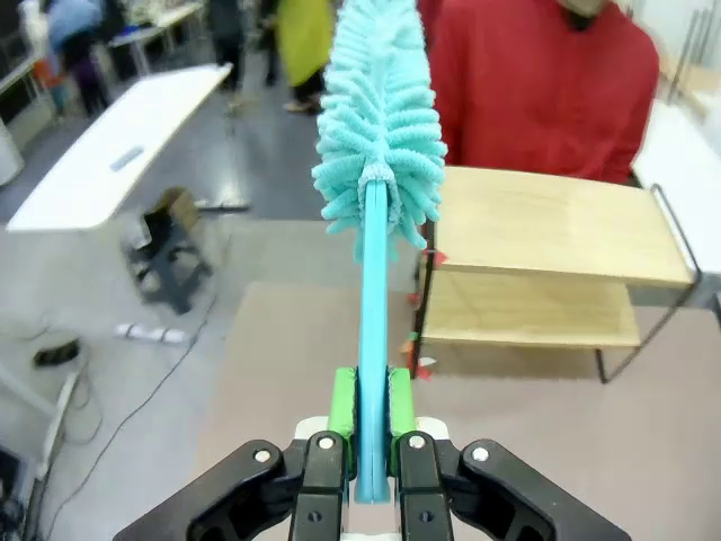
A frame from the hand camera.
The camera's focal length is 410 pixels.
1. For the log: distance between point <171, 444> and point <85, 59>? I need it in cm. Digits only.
383.1
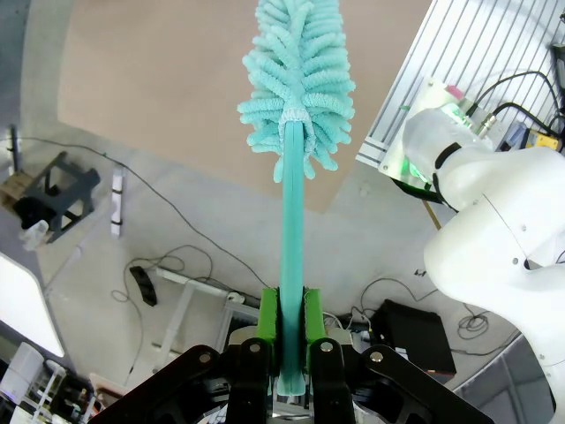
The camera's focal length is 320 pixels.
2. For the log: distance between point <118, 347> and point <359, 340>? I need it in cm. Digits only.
222.4
